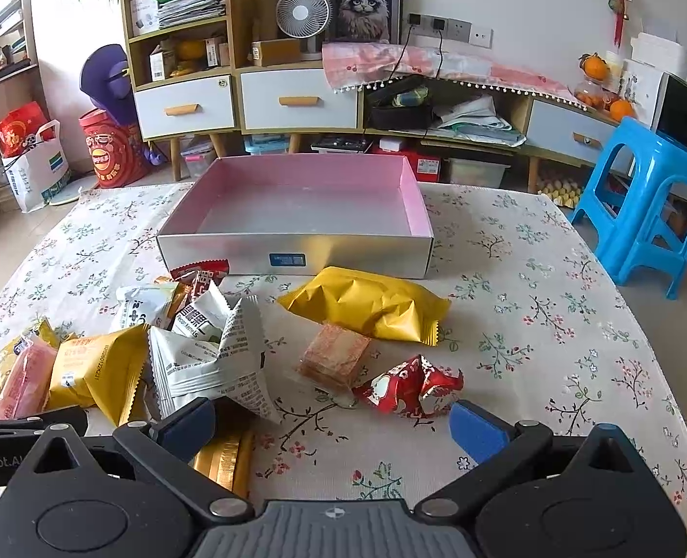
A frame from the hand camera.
How far apart are the spot at (112, 143) and the spot at (271, 439) in real space, point to point?
A. 144.9 cm
B. 238.1 cm
Answer: A.
How far would I have to move to get from the spot at (456, 156) to the spot at (220, 445) in a straight line?
A. 28.7 cm
B. 73.4 cm
C. 45.9 cm
D. 117.4 cm
Answer: D.
Please report the distance between the lens and the spot at (375, 174).
A. 240.7 cm
B. 80.5 cm
C. 139.2 cm
D. 46.5 cm
Answer: D.
